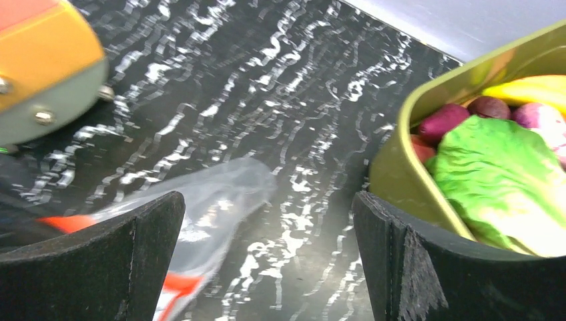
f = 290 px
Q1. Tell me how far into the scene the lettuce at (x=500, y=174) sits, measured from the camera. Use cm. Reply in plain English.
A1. The estimated depth of the lettuce at (x=500, y=174) from the camera is 27.5 cm.

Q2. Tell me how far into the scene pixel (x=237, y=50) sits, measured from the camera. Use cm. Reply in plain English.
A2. The estimated depth of pixel (x=237, y=50) from the camera is 52.3 cm.

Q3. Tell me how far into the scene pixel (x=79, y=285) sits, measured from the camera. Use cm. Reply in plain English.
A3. The estimated depth of pixel (x=79, y=285) from the camera is 7.0 cm.

